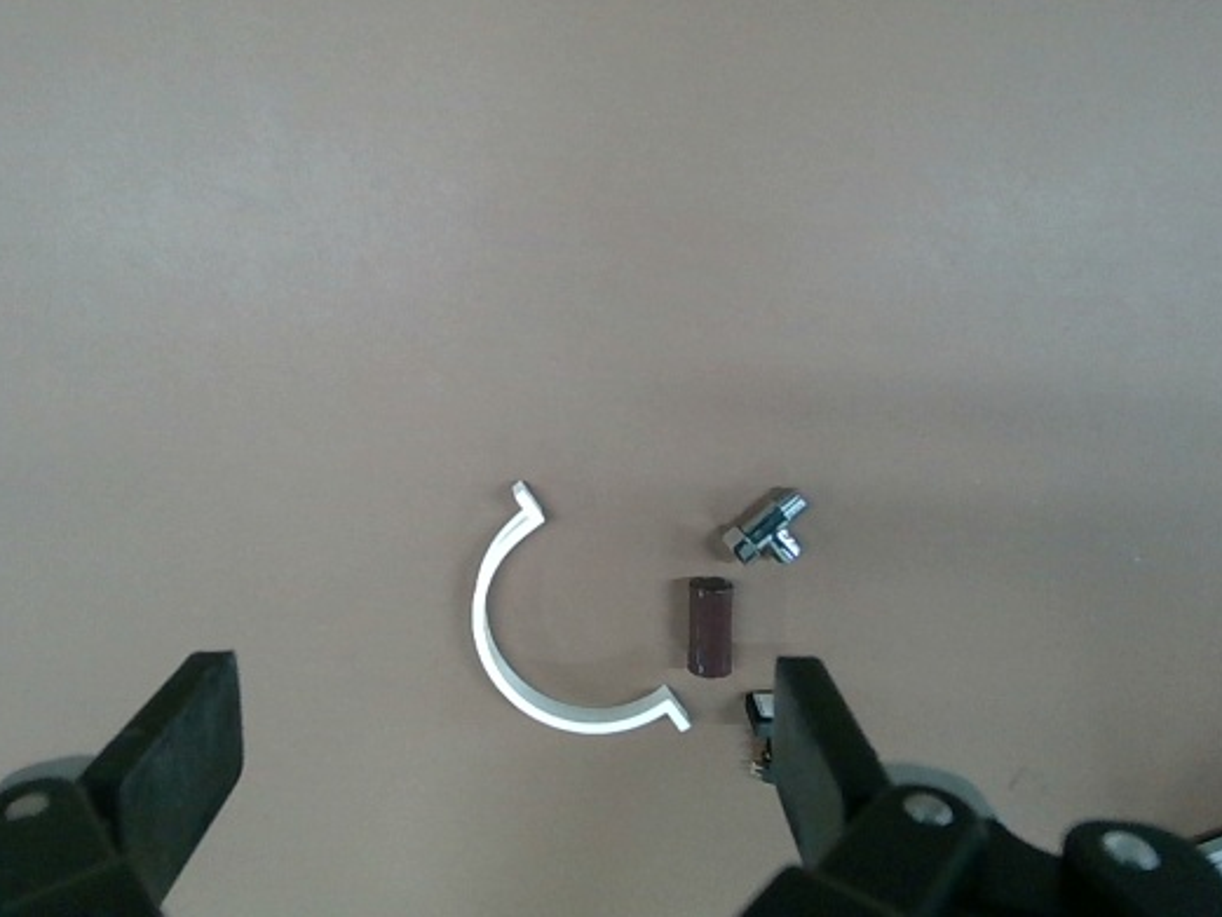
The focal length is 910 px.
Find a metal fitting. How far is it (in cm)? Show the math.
Pixel: (761, 531)
Edge pixels: (765, 496), (765, 554)
Size in the image = 554 - 496 = 58 px
Physical size ≈ 4.0 cm
Depth = focal length * physical size / size in the image = 910 * 4.0 / 58 = 62.8 cm
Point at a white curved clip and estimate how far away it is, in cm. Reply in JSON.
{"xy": [580, 718], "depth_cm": 61.4}
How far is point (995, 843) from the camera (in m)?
0.103
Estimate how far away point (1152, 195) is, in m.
0.607
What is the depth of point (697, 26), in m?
0.590
